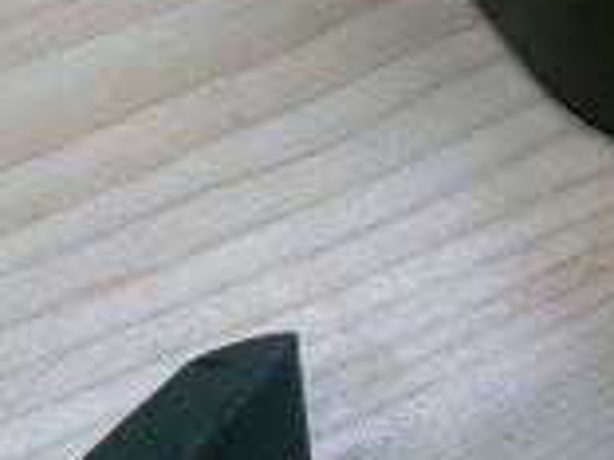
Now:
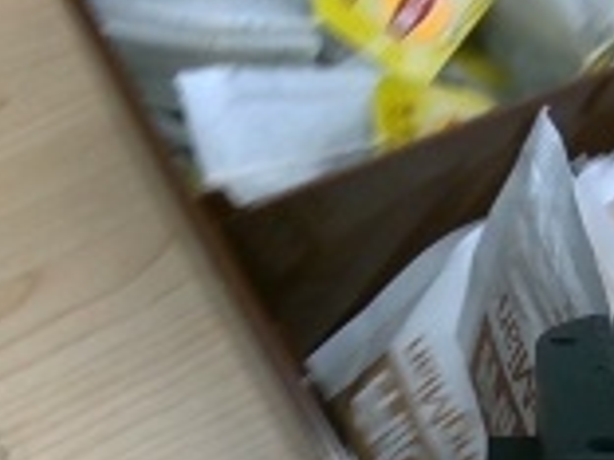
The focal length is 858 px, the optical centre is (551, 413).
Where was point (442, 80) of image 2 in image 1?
out of view
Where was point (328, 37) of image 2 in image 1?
out of view
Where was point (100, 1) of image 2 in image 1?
out of view
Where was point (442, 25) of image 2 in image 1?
out of view
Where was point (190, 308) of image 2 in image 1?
out of view
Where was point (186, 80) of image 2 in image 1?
out of view
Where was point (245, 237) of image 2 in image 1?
out of view
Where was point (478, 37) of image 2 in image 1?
out of view
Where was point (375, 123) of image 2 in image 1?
out of view
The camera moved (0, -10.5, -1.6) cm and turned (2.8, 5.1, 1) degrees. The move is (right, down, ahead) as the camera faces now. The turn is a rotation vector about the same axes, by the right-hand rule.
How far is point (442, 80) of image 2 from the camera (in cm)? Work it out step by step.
In image 1: out of view, so can't triangulate
Depth ≈ 17.8 cm
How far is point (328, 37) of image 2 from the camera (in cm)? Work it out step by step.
In image 1: out of view, so can't triangulate
Depth ≈ 17.6 cm
